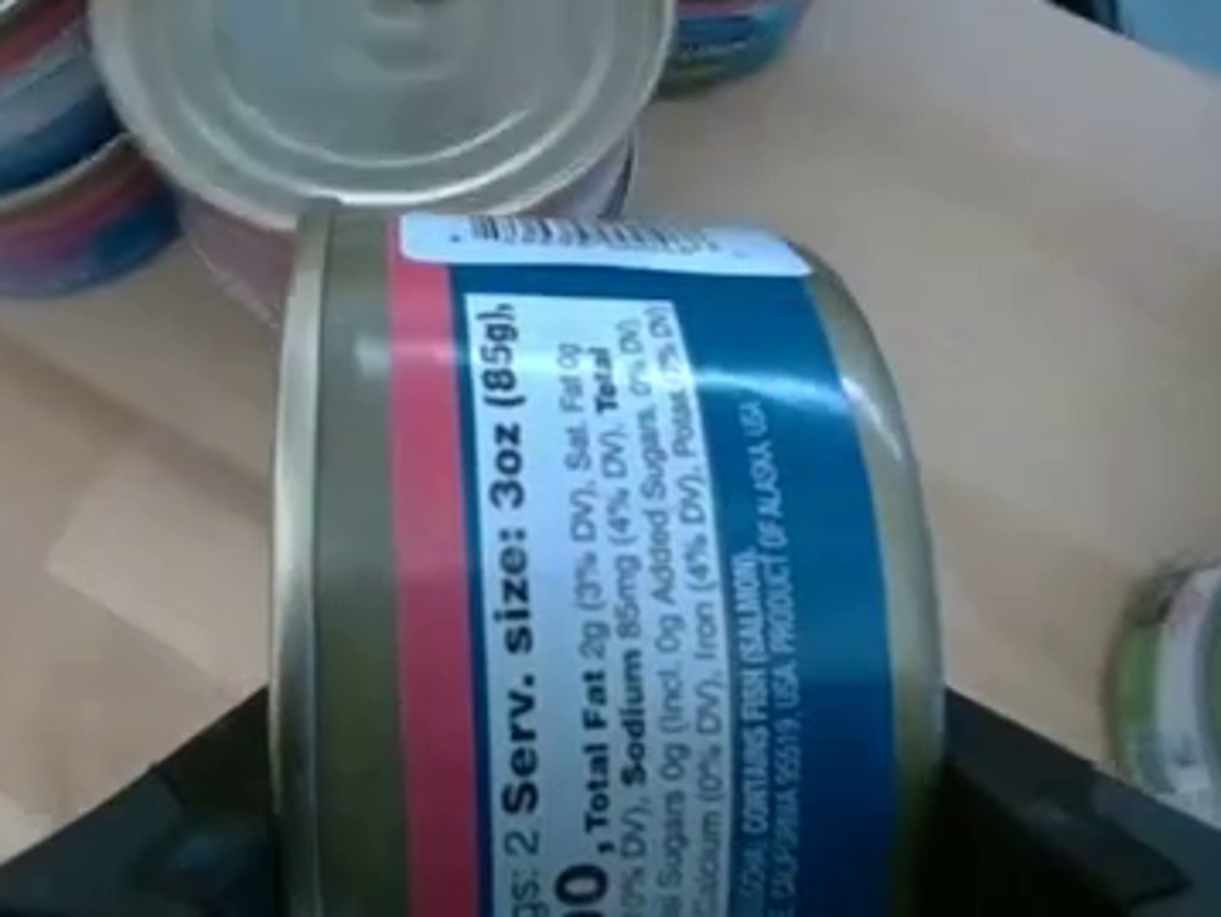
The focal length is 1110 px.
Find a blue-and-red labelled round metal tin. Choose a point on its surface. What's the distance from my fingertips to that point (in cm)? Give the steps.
Where the fingertips would meet: pixel (591, 693), depth ≈ 10.9 cm
Blue-and-red labelled round metal tin: pixel (591, 656), depth ≈ 7.0 cm
Forward = object depth - fingertip depth = 7.0 - 10.9 = -3.9 cm
Right of the fingertips ≈ -0.4 cm
Down from the fingertips ≈ -0.9 cm
Distance = √(forward² + right² + down²) = √((-3.9)² + (-0.4)² + (-0.9)²) = 4.0 cm
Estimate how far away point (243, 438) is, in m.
0.237
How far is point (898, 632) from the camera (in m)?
0.075
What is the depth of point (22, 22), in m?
0.167
